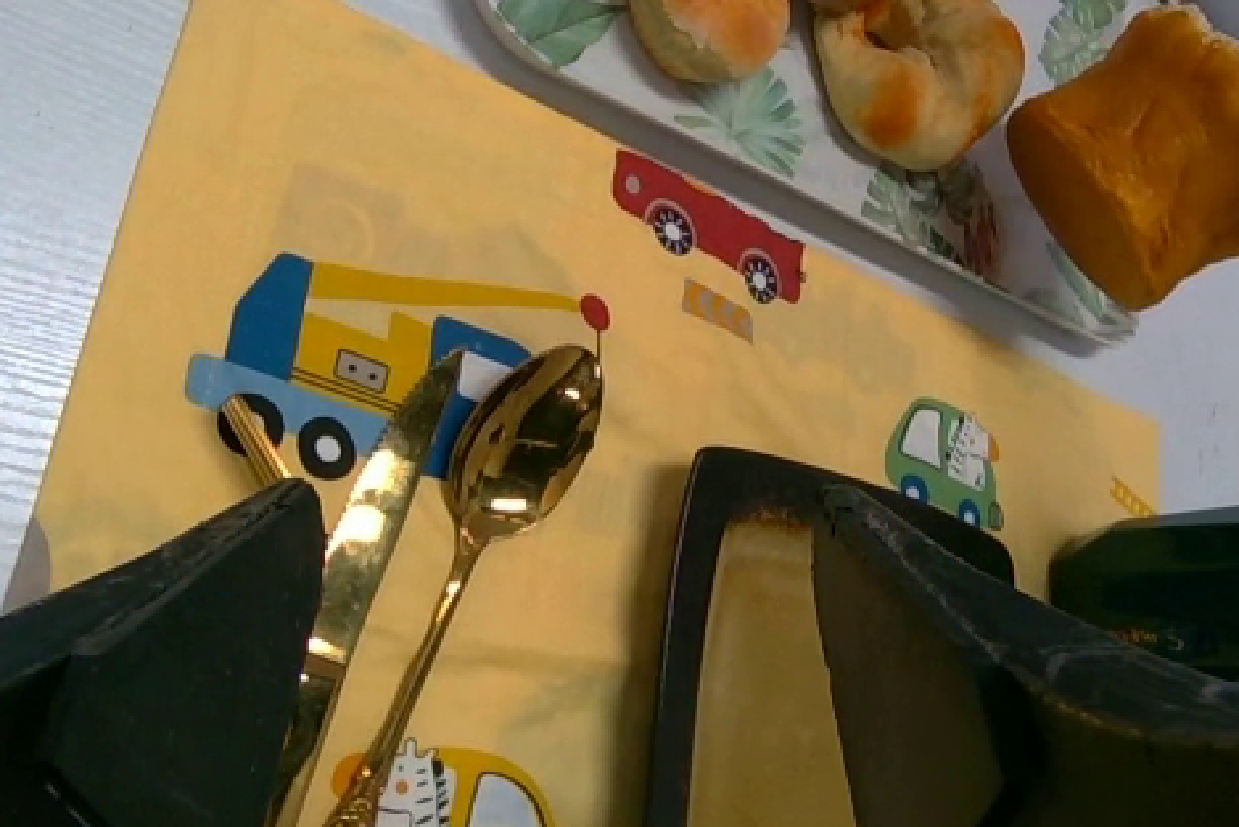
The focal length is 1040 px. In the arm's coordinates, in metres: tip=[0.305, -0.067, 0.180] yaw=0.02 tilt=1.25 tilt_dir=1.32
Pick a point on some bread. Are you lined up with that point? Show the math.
Bread: at (1150, 143)
Spot straight below the gripper: (195, 585)
Offset right in the image: about 0.346 m
Offset up in the image: about 0.199 m
Image right, in the arm's axes = (cos(yaw), sin(yaw)) = (cos(0.02), sin(0.02)) = (1.000, 0.020)
Image up, in the arm's axes = (-sin(yaw), cos(yaw)) = (-0.020, 1.000)
Move = offset right * image right + offset up * image up = 0.346 * (1.000, 0.020) + 0.199 * (-0.020, 1.000) = (0.342, 0.206) m
Target = tip + move = (0.305, -0.067) + (0.342, 0.206) = (0.647, 0.139) m
Length of the move = sqrt(0.342^2 + 0.206^2) = 0.399 m
Lined up (within 0.02 m)? 0.399 >= 0.02, so no
